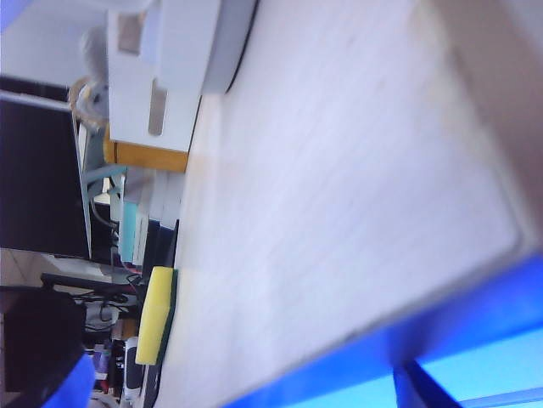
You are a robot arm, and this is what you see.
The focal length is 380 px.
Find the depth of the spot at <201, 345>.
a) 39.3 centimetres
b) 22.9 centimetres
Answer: b) 22.9 centimetres
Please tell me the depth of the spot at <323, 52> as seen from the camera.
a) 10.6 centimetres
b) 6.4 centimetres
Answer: a) 10.6 centimetres
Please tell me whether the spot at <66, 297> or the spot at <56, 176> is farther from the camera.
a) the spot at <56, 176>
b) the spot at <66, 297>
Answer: b) the spot at <66, 297>
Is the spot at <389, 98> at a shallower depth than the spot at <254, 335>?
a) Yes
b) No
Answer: a) Yes
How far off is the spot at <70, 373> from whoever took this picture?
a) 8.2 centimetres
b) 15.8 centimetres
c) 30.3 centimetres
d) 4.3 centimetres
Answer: a) 8.2 centimetres
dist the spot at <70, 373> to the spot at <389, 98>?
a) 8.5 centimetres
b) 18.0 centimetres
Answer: a) 8.5 centimetres
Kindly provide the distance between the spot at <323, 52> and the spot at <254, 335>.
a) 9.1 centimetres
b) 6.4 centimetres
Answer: a) 9.1 centimetres
